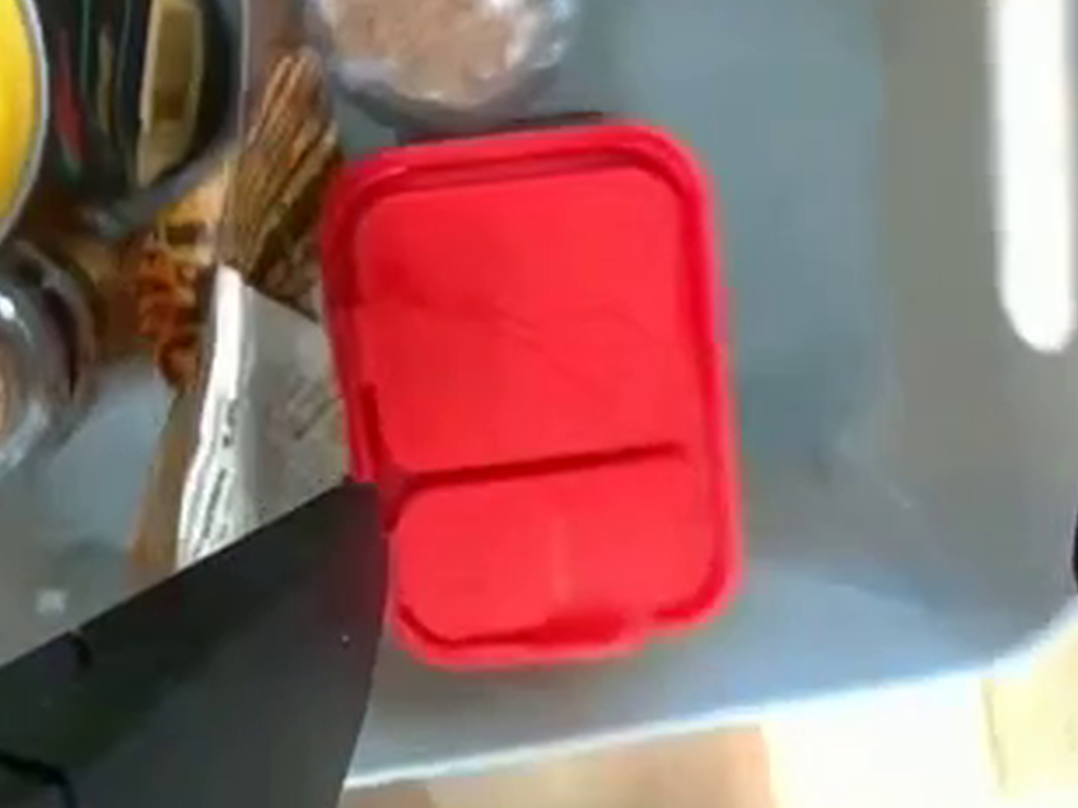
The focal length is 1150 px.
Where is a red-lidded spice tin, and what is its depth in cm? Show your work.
Location: (530, 386)
Edges: (505, 133), (564, 658)
Apparent size = sqrt((564 - 505)^2 + (658 - 133)^2) = 528 px
True size ≈ 6.6 cm
Distance from the camera = focal length * true size / apparent size = 1150 * 6.6 / 528 = 14.4 cm
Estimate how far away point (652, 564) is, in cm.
14.5
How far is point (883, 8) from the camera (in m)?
0.21
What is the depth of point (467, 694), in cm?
23.8
